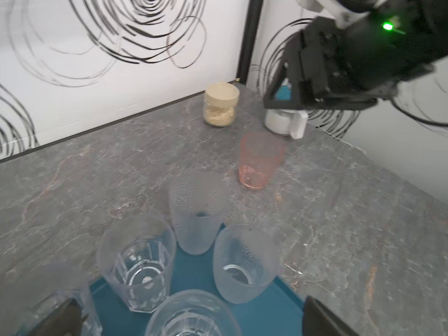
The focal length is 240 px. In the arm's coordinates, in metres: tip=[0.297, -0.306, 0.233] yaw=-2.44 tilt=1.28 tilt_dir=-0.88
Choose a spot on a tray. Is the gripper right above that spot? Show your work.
Tray: pixel (269, 317)
Going straight down, the gripper lands: below the picture
Offset right in the picture ≈ 0.109 m
Offset up in the picture ≈ 0.065 m
Picture right, in the arm's axes = (cos(yaw), sin(yaw)) = (cos(-2.44), sin(-2.44)) = (-0.764, -0.645)
Picture up, in the arm's axes = (-sin(yaw), cos(yaw)) = (0.645, -0.764)
Move = offset right × picture right + offset up × picture up = 0.109 × (-0.764, -0.645) + 0.065 × (0.645, -0.764) = (-0.041, -0.120) m
New position = tip + move = (0.297, -0.306) + (-0.041, -0.120) = (0.256, -0.426) m
Distance to move = √((-0.041)² + (-0.120)²) = 0.127 m
Lined up (within 0.02 m)? 0.127 ≥ 0.02, so no
